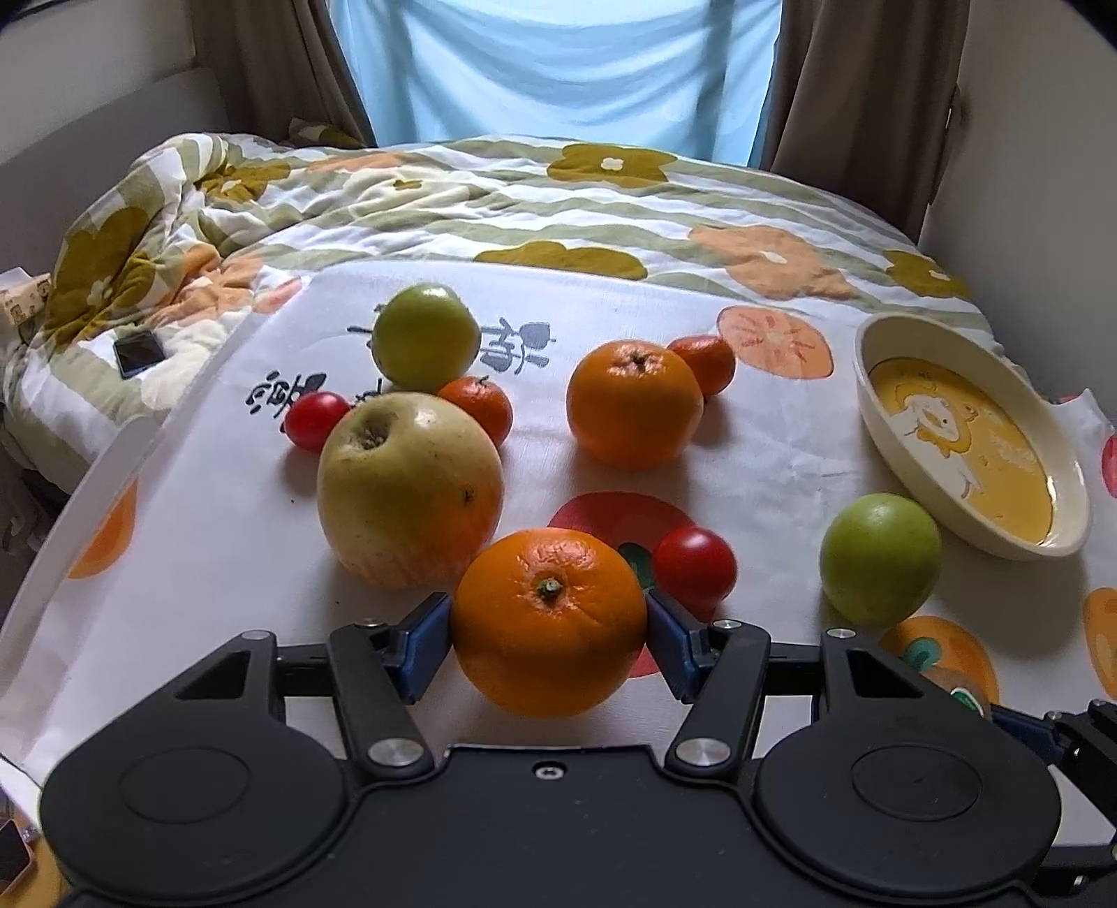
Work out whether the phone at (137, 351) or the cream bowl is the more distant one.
The phone.
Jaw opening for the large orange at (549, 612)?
Around 4.9 cm.
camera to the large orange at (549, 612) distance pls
Around 11.9 cm.
